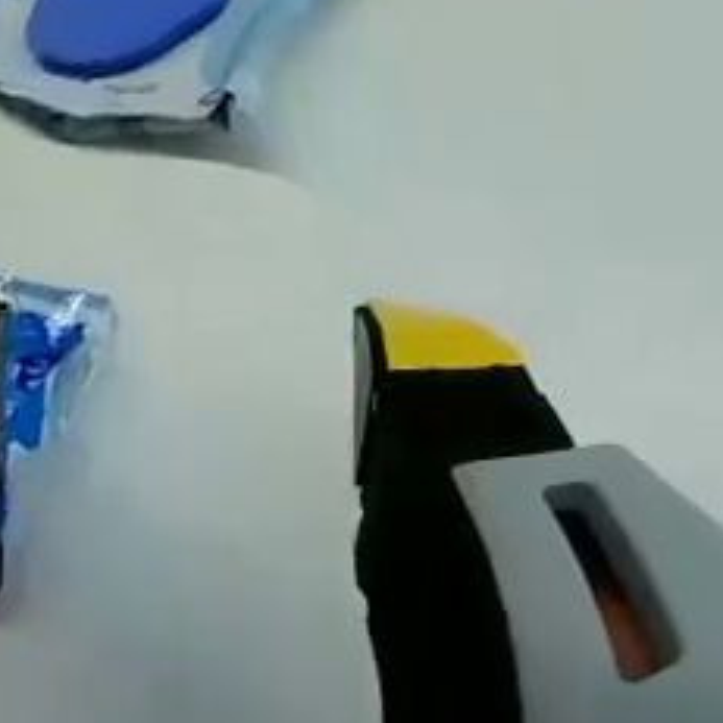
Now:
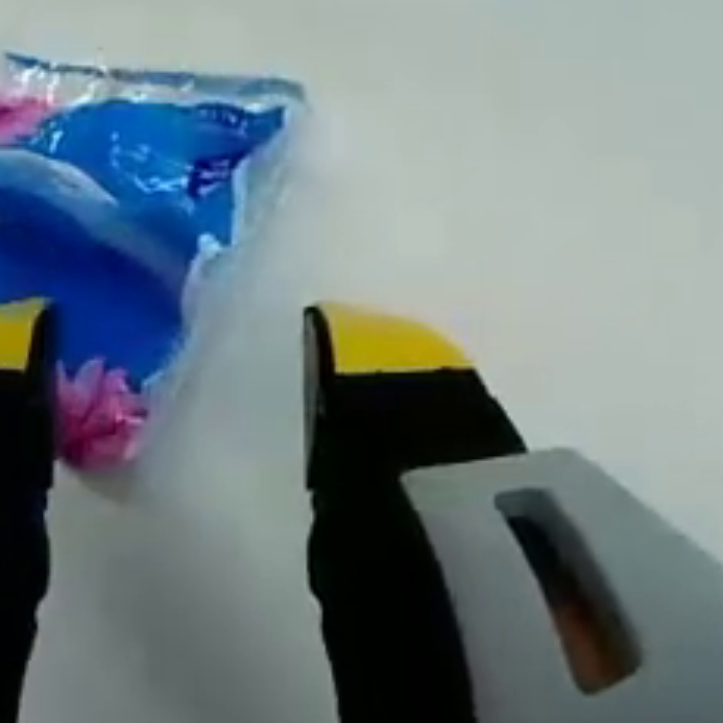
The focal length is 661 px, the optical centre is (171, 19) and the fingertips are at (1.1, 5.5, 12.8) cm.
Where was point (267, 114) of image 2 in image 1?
[72, 328]
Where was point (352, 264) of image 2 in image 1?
[155, 452]
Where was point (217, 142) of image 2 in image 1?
[38, 345]
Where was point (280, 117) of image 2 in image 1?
[81, 331]
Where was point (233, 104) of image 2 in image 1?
[47, 315]
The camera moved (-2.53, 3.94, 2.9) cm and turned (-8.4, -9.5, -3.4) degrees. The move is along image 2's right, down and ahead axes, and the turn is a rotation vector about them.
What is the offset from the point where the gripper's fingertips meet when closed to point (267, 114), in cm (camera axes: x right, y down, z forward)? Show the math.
Same point in image 1: (72, 328)
Lens distortion: too large to triangulate
Depth ≈ 16.5 cm
Right of the camera = (x − centre x) × depth / focal length = (267 − 171) × 16.5 / 661 = 2.4 cm
Down from the camera = (y − centre y) × depth / focal length = (114 − 19) × 16.5 / 661 = 2.4 cm
From the fingertips = (right, down, depth) − fingertips = (2.4, 2.4, 16.5) − (1.1, 5.5, 12.8) = (1.3, -3.1, 3.7) cm
If I closed now, would that point be between the fingertips? no
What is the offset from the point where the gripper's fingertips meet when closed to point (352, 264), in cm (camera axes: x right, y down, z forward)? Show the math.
Same point in image 1: (155, 452)
Lens distortion: too large to triangulate
Depth ≈ 13.8 cm
Right of the camera ≈ 4.1 cm
Down from the camera ≈ 5.5 cm
From the fingertips = (right, down, depth) − fingertips = (4.1, 5.5, 13.8) − (1.1, 5.5, 12.8) = (3.0, 0.0, 1.0) cm
If I closed now, would that point be between the fingertips? maybe
